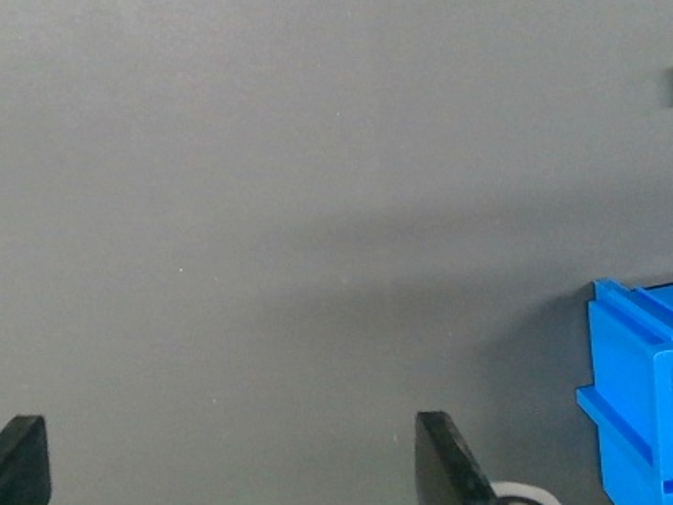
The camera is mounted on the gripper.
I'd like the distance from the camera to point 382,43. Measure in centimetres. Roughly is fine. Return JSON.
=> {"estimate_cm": 57}
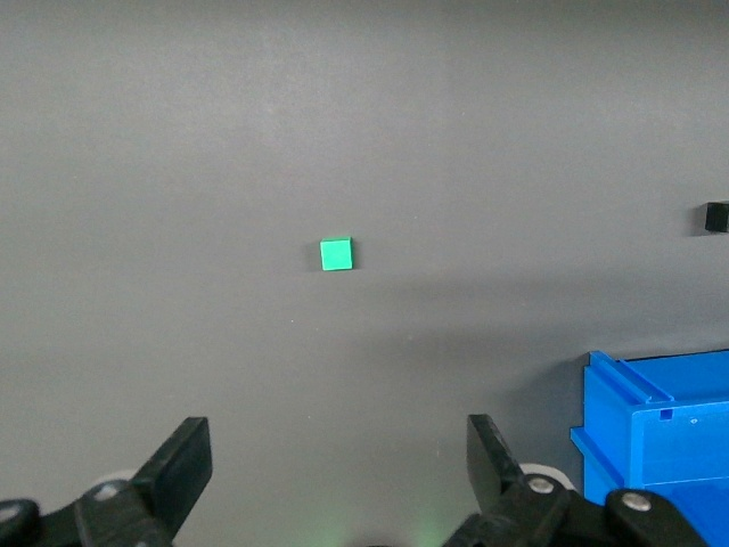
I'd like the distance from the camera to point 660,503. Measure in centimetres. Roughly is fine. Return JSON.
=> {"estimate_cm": 9}
